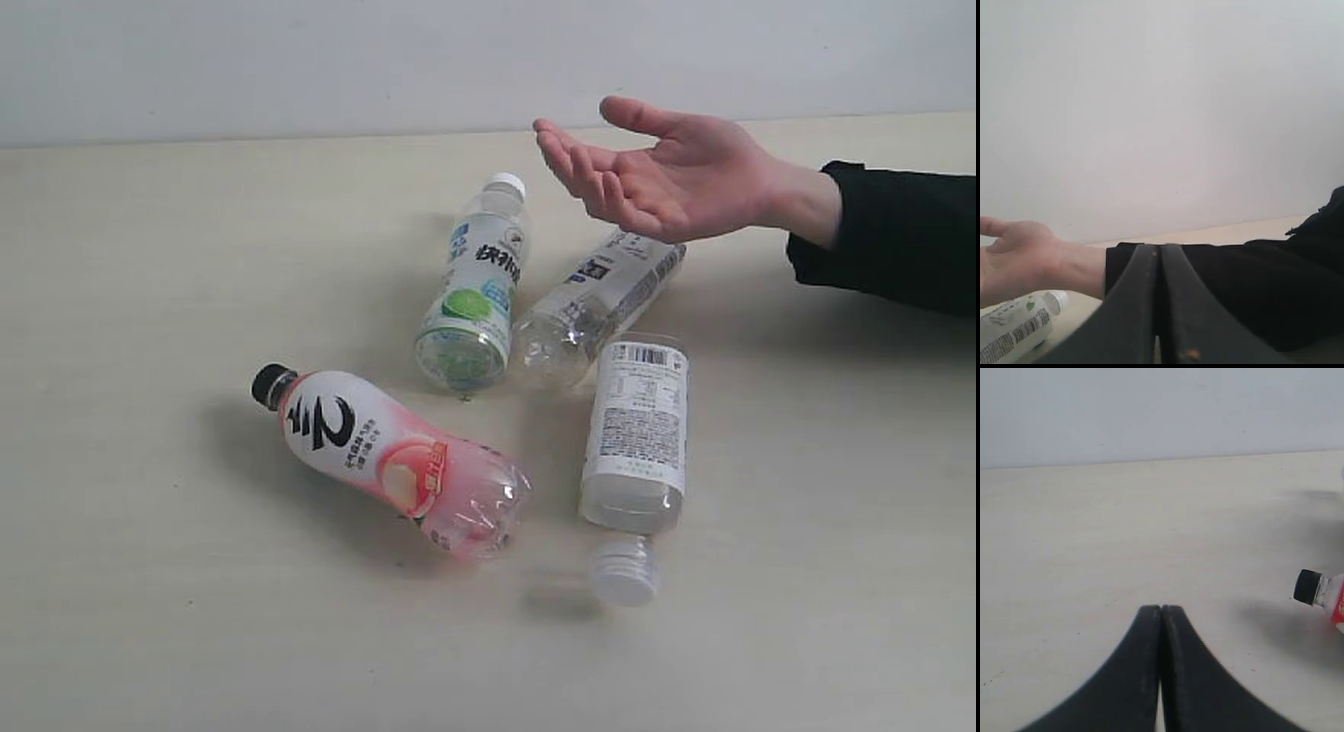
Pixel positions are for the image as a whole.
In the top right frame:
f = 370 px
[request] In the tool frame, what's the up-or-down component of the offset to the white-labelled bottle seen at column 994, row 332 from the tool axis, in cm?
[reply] 24 centimetres down
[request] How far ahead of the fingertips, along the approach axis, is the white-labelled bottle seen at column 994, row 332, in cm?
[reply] about 22 centimetres
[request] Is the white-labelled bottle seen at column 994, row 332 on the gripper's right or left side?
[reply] left
